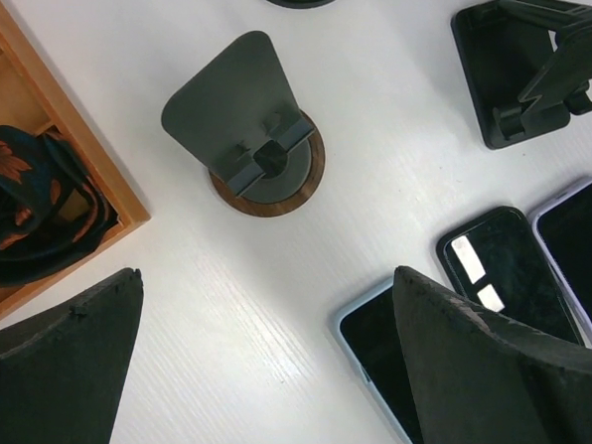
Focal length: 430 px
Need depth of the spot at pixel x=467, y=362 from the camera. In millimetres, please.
95 mm.
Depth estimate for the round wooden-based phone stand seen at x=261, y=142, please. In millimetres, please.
276 mm.
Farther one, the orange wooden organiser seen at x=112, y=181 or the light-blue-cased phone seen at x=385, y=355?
The light-blue-cased phone.
